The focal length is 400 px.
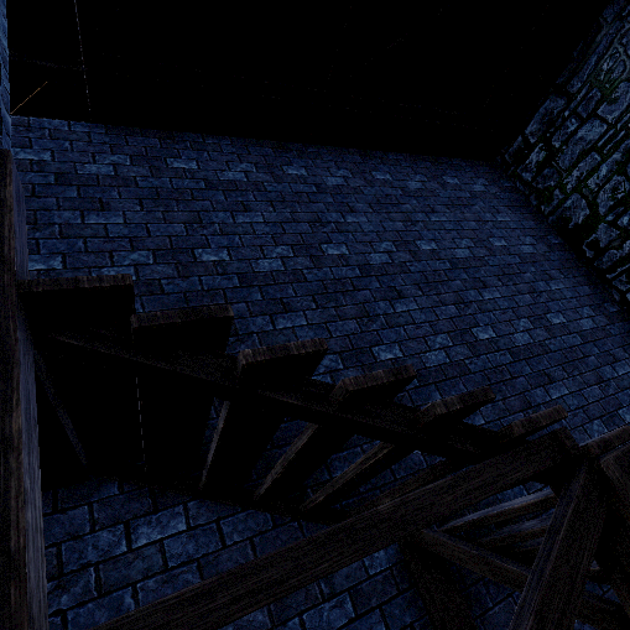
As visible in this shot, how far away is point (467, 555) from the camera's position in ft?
8.06

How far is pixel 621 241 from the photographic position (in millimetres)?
6224

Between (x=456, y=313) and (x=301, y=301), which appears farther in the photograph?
(x=456, y=313)

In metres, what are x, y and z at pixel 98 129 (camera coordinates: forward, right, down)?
(4.88, -2.53, -2.18)

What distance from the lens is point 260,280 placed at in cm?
425

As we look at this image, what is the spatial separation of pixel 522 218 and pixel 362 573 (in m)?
6.47

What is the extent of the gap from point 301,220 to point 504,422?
131 inches

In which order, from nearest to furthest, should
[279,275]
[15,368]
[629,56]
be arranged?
[15,368]
[279,275]
[629,56]

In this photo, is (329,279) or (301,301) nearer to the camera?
(301,301)

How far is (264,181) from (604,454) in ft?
15.4

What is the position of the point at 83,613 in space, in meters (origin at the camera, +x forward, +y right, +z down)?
(2.28, -1.35, 1.75)

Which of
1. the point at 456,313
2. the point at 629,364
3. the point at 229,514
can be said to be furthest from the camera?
the point at 629,364

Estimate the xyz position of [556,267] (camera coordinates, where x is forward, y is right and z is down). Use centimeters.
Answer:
(637, 395, -76)

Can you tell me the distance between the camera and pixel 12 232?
4.59 feet

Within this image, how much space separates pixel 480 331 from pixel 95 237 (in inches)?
172

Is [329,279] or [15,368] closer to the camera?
[15,368]

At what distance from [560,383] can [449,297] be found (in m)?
1.70

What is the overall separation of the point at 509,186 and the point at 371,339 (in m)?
5.35

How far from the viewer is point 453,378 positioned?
426cm

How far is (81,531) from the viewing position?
8.24 feet

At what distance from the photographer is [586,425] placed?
175 inches

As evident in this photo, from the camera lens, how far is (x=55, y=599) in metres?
2.28

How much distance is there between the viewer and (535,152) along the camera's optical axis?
24.2 ft
